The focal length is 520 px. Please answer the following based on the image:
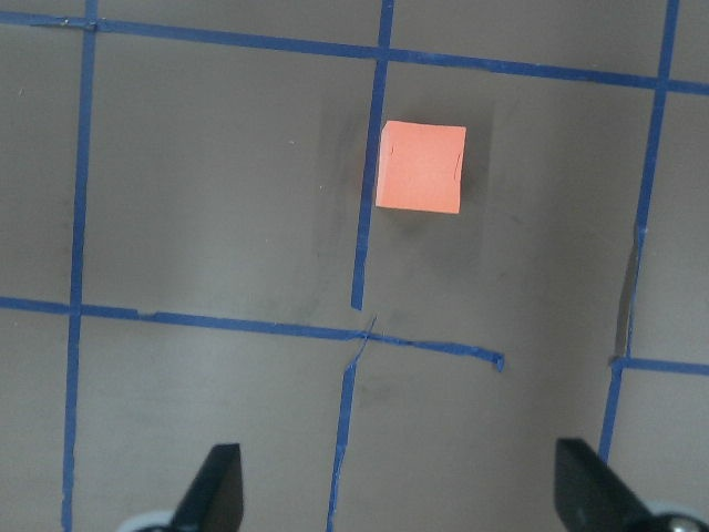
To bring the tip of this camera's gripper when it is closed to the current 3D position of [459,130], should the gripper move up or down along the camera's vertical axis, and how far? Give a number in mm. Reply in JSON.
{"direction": "up", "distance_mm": 157}

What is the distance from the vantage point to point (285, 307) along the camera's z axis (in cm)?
45.3

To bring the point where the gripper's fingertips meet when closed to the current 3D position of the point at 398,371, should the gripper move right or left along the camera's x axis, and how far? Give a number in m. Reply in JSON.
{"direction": "right", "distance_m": 0.025}

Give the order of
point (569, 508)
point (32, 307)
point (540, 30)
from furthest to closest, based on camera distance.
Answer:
point (32, 307) > point (540, 30) > point (569, 508)

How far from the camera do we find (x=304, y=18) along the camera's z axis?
42.3 cm

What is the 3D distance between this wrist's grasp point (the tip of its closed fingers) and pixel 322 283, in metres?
0.297

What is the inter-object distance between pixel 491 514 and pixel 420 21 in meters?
0.442

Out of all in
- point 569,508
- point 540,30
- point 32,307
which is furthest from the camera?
point 32,307

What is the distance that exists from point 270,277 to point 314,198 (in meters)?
0.078

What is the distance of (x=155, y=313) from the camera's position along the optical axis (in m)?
0.454

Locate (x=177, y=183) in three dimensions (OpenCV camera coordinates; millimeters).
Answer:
(-153, -70, 439)

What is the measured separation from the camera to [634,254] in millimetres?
448

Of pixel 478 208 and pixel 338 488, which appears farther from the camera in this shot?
pixel 338 488

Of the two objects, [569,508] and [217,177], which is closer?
[569,508]

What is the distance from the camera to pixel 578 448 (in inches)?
5.34

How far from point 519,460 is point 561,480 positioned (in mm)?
364

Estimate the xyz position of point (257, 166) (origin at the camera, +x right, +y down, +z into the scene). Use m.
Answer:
(-0.084, -0.084, 0.438)

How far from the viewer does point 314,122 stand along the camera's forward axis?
1.423ft

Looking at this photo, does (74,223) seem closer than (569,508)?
No

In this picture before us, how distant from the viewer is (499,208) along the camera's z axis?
1.455ft

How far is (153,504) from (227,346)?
0.555ft

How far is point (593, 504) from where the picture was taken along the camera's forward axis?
12.1cm

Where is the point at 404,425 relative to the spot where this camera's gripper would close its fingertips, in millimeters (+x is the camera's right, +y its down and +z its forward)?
(32, 86, 307)

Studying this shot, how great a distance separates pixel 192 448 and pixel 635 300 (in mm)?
419

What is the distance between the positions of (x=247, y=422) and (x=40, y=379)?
0.190 m

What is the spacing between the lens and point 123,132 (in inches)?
17.07

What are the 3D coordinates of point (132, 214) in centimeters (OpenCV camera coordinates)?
(-19.3, -4.4, 44.2)
